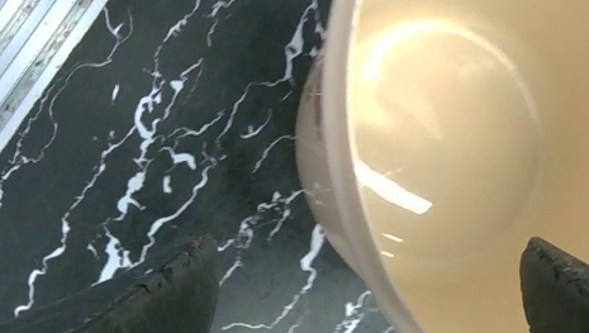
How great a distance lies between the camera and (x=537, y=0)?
0.28 metres

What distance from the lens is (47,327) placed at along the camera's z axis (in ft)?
0.29

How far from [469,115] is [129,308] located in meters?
0.26

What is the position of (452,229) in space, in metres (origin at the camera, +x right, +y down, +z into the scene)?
(0.095, 0.038, 0.316)

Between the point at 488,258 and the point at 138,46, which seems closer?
the point at 488,258

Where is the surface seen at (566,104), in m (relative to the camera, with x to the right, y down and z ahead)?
(0.156, -0.036, 0.296)

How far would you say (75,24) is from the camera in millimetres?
383

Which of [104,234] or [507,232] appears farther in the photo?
[104,234]

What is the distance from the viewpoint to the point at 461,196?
31.5 centimetres

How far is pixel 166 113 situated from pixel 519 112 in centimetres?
23.1

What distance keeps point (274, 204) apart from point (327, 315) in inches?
3.52

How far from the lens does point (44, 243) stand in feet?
1.24

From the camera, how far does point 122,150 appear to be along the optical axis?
1.256ft

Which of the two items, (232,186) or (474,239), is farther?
(232,186)

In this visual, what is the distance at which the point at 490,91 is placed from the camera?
12.30 inches

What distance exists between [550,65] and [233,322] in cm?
26.6

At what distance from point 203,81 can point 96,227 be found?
0.12 meters

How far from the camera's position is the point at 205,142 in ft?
1.27

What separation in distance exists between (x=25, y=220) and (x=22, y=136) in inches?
2.14

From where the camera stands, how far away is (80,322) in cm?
9.1

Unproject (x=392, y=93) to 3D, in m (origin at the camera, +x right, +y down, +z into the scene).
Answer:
(0.056, -0.042, 0.310)
